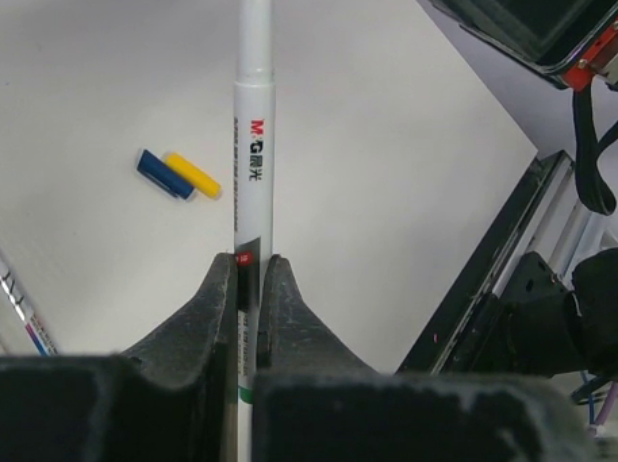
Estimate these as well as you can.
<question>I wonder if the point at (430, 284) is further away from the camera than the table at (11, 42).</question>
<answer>Yep</answer>
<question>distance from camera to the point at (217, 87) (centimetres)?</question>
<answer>About 40.3 cm</answer>
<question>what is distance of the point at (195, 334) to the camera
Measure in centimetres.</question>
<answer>About 9.2 cm</answer>
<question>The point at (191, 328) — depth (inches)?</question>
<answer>About 3.7 in</answer>
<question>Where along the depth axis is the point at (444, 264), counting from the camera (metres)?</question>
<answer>About 0.475 m</answer>
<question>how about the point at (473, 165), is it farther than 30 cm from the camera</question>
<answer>Yep</answer>
